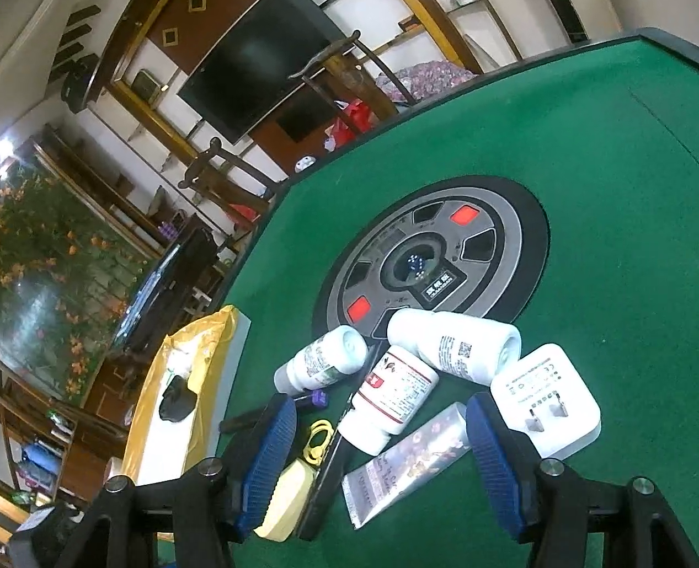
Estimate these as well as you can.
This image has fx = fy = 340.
At which pixel can you see the flat tube, and how far away, in cm?
=> (407, 465), 15.5 centimeters
So how far away from us is the surface at (613, 155) in this picture? Report lengths in cm.
=> The surface at (613, 155) sits about 20.4 centimeters away.
Locate the round grey dial panel and estimate the distance from the camera (cm).
=> (429, 261), 27.2 centimeters
What's the camera depth reading for the surface at (224, 239)? Report lengths in cm.
=> Depth: 300.2 centimeters.
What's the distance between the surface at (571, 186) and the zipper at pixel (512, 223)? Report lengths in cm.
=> I can't tell, because I don't see any zipper.
Camera-to-white plug adapter range? Report lengths in cm.
=> 12.1 centimeters, roughly.
